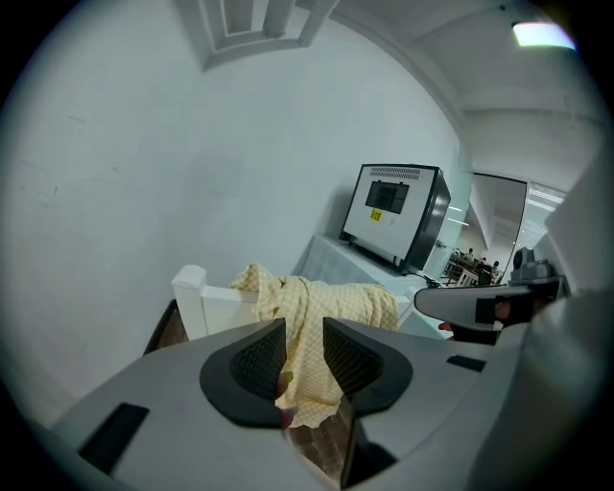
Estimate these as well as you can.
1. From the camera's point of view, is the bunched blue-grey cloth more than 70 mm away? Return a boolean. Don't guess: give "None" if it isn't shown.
None
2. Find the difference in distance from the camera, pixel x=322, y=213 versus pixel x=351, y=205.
Close to 131 mm.
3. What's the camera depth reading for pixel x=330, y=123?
About 723 mm from the camera.
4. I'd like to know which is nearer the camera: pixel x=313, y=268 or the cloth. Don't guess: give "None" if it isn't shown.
The cloth, I think.
